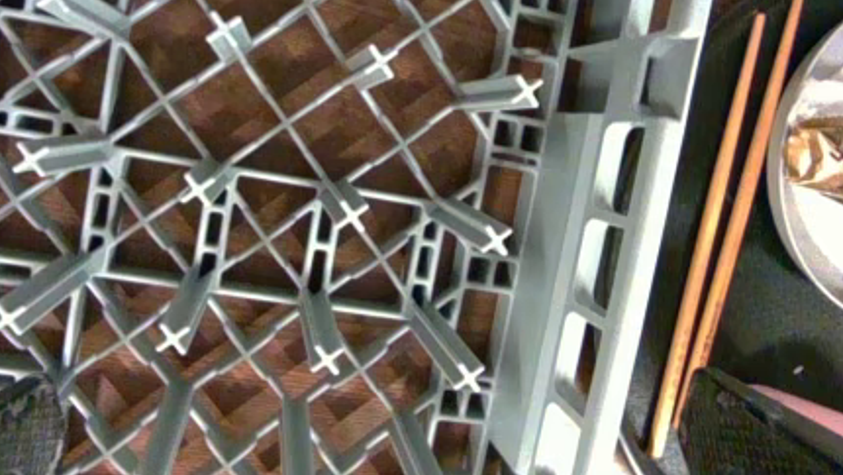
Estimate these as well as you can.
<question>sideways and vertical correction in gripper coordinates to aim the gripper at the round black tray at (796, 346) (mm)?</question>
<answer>238 millimetres right / 169 millimetres down</answer>
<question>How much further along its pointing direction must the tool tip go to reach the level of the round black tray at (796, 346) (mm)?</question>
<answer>roughly 210 millimetres</answer>
